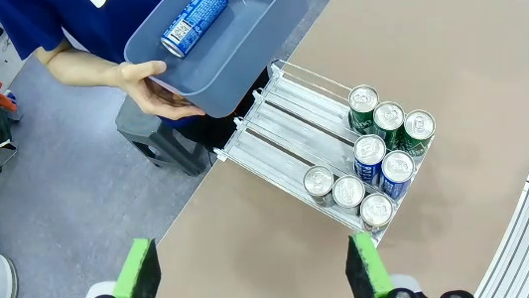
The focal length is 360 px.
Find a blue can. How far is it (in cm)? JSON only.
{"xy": [206, 6], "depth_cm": 57.4}
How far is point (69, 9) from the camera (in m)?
0.555
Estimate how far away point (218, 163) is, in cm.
77.4
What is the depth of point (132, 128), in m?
1.505
